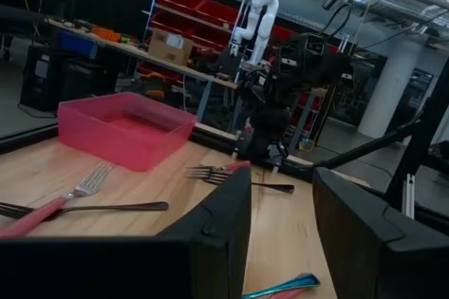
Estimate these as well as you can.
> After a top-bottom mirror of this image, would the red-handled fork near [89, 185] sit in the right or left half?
left
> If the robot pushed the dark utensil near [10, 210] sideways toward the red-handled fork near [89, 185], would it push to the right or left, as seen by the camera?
right
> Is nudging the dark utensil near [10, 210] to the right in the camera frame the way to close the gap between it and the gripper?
yes
